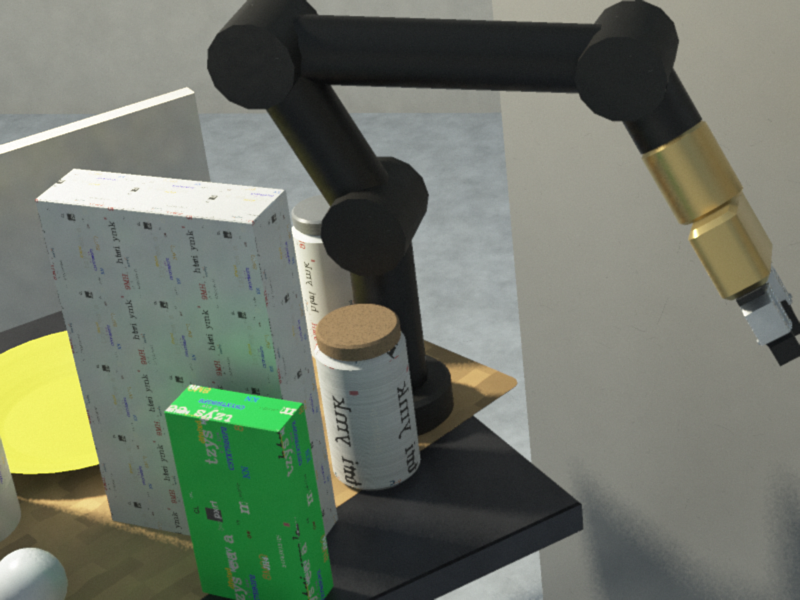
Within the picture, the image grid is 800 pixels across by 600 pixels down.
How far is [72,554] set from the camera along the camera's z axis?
4.489 ft

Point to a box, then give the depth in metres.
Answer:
(250, 495), 1.231 metres

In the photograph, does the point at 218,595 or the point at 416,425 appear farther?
the point at 416,425

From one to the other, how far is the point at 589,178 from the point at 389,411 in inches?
21.24

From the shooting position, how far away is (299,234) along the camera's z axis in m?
1.514

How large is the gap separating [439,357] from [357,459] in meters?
0.215

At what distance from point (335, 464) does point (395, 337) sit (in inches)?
5.14

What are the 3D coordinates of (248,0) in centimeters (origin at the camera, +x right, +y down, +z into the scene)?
(-12.1, -24.0, 136.0)

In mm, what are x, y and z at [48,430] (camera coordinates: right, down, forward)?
(-315, 117, 1524)

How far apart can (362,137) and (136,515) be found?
0.359 metres

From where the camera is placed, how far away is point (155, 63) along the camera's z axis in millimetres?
4093

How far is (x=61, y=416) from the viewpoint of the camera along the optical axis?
5.060 feet

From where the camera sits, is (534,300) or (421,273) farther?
(421,273)

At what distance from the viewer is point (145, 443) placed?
4.391 ft

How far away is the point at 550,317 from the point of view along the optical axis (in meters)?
1.989

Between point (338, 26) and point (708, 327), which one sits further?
point (708, 327)

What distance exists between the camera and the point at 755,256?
1.292 m

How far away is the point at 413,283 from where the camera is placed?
4.658 feet
